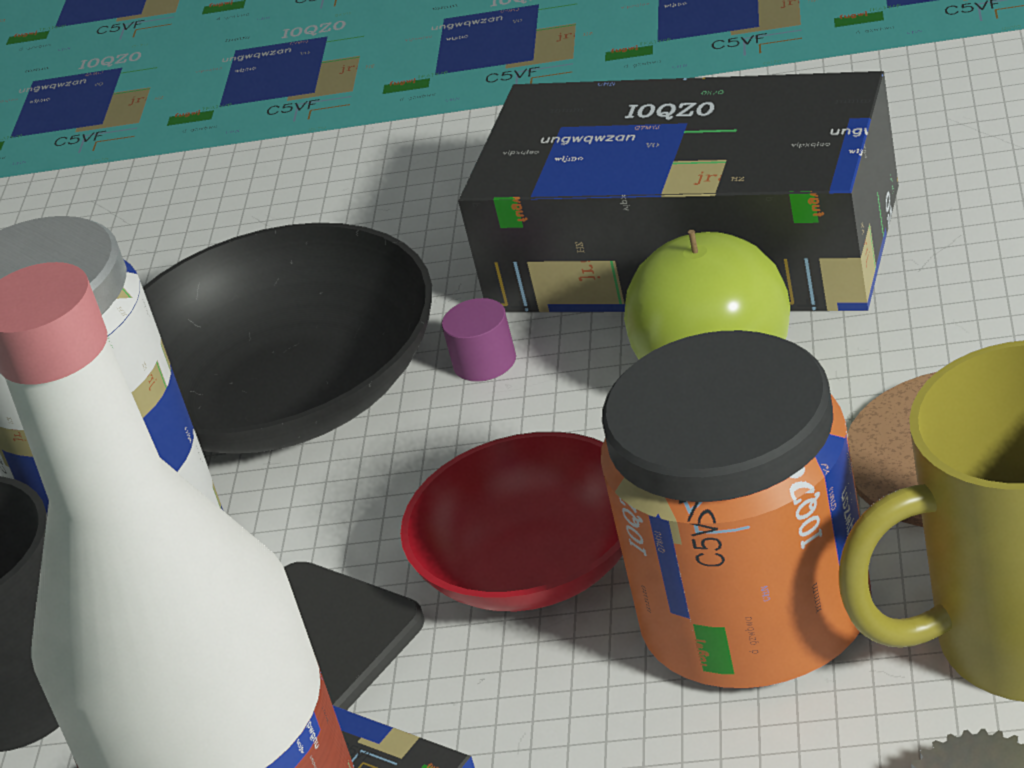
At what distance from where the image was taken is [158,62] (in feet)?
9.62

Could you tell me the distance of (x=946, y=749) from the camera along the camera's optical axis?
2.714 feet

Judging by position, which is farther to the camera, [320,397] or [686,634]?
[320,397]

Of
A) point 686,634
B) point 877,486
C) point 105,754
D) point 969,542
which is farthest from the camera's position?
point 877,486

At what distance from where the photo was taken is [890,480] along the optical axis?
37.73 inches

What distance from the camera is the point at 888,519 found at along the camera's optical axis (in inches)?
32.41

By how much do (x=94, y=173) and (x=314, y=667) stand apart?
62.0 cm

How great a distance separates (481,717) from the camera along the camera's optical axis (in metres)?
0.91

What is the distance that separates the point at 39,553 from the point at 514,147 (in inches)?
12.14

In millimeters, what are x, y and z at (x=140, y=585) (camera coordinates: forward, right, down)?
(661, -100, 54)

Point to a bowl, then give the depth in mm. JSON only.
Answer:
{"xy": [289, 330], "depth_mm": 1123}

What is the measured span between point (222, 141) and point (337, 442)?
5.710 feet

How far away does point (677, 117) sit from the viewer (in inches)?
42.80

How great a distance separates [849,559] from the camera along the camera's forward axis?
830mm

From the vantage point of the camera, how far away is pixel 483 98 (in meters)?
2.71

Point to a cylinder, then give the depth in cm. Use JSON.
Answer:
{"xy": [479, 339], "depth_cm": 105.6}

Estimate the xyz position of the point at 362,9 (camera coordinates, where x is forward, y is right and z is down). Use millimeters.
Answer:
(2932, -179, -449)

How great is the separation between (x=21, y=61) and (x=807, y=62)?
1949 mm
